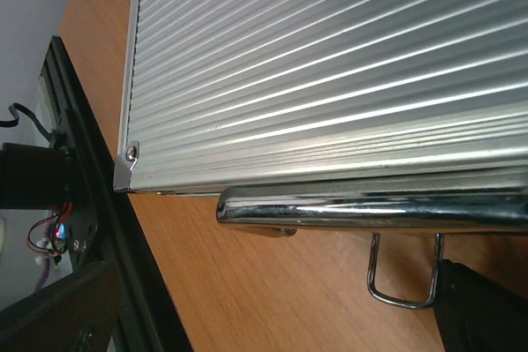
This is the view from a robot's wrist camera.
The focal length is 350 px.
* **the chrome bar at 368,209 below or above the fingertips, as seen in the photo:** Above.
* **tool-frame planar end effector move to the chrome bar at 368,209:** Right 18mm; up 33mm.
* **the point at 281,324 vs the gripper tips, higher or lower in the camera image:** Lower.
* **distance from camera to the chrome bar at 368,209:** 68mm.
